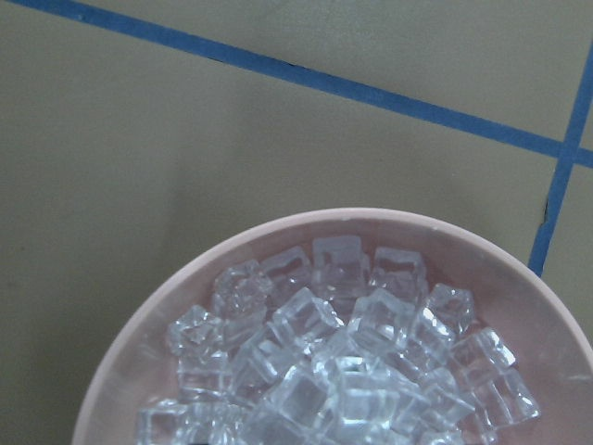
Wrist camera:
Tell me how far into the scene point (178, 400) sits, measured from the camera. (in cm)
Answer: 19.8 cm
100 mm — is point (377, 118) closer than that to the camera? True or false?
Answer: false
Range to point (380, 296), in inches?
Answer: 7.6 in
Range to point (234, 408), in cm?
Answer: 19.4 cm
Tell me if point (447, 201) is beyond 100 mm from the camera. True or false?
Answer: true
